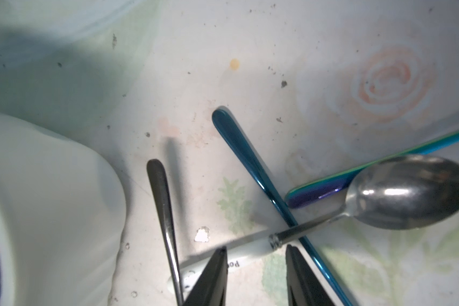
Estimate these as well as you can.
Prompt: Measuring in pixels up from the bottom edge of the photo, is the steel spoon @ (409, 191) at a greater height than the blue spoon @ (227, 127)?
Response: No

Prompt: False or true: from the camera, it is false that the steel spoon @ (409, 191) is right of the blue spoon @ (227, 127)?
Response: False

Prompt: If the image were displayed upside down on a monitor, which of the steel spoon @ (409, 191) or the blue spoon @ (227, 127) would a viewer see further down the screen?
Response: The blue spoon

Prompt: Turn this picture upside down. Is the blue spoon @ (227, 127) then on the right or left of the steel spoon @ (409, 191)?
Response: Right

